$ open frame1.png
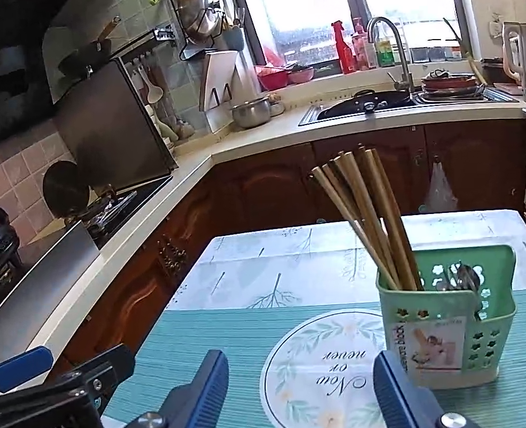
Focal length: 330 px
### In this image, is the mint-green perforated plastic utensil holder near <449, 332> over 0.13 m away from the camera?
yes

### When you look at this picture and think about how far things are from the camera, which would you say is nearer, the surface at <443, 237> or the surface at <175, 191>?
surface at <443, 237>

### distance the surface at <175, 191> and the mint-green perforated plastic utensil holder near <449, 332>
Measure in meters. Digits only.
0.766

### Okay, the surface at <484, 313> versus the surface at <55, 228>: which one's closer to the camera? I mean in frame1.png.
surface at <484, 313>

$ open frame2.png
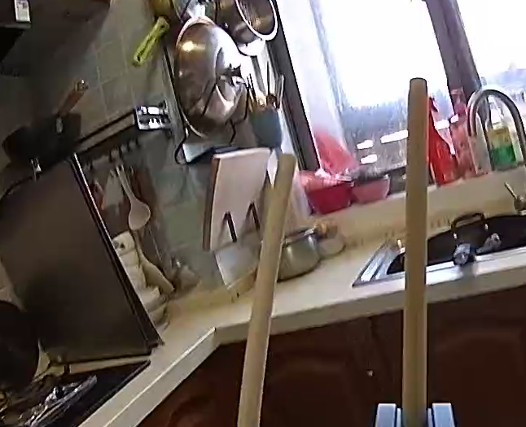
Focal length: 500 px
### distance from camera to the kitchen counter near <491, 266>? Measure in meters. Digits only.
0.828

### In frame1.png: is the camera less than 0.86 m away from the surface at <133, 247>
yes

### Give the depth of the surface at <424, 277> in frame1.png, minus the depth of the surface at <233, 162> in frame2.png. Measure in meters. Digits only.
-0.918

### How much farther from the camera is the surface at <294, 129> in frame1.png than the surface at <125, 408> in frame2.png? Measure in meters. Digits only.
0.314

